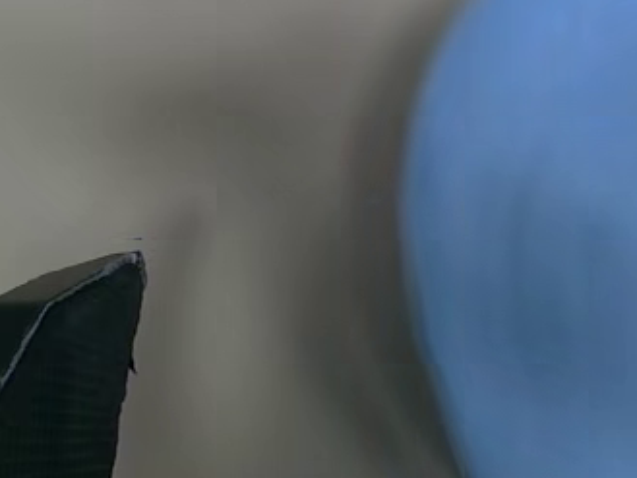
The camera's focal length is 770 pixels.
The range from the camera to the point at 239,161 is 142 millimeters.
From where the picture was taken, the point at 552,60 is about 148 millimeters away.
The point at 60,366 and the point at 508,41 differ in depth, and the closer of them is the point at 60,366.
